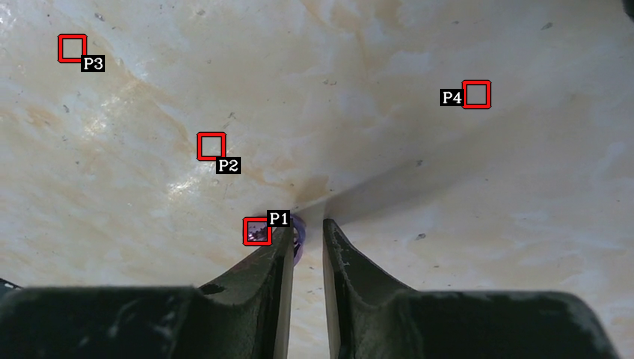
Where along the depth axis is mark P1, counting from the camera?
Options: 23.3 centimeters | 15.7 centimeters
15.7 centimeters
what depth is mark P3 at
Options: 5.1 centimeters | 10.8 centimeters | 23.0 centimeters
10.8 centimeters
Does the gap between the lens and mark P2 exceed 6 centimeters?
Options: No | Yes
Yes
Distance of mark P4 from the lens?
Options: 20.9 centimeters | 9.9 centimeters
9.9 centimeters
